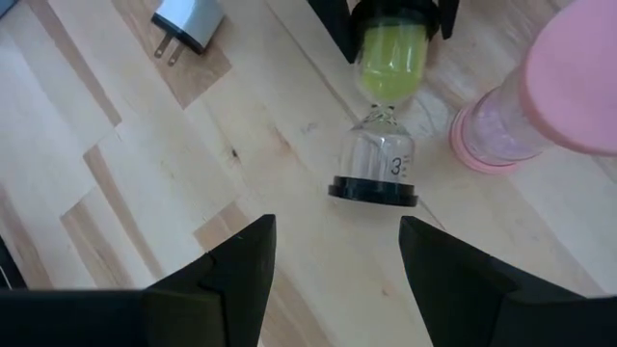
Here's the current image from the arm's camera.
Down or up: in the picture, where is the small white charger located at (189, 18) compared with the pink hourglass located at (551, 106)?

up

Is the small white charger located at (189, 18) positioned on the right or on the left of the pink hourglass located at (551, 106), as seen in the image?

left

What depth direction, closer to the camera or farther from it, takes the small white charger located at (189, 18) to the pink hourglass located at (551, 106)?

closer

